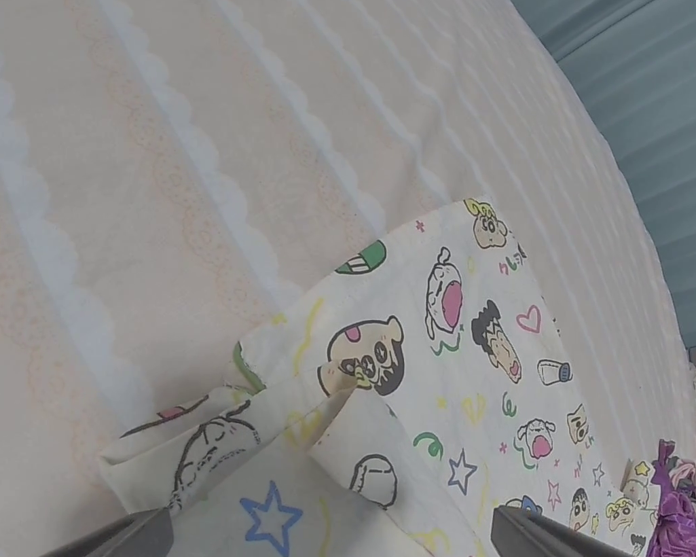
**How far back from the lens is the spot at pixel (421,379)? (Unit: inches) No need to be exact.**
7 in.

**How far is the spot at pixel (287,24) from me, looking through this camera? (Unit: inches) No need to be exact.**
9 in.

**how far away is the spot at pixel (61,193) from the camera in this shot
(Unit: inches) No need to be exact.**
4 in.

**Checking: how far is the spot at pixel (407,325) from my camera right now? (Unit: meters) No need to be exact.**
0.19 m.

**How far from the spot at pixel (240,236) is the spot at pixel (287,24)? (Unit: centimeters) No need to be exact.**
19 cm.

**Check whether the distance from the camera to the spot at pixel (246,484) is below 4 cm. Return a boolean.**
False

